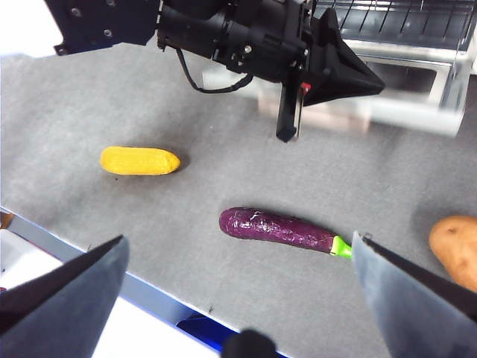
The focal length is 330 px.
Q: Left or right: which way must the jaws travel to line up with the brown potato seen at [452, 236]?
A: Right.
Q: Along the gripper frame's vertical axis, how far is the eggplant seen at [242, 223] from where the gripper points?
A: Down by 12.6 cm.
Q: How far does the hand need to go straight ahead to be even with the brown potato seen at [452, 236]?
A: 16.7 cm.
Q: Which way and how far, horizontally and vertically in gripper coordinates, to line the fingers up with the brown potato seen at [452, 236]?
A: Right by 20.1 cm and down by 9.8 cm.
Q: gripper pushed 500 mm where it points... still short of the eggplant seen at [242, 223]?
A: No.
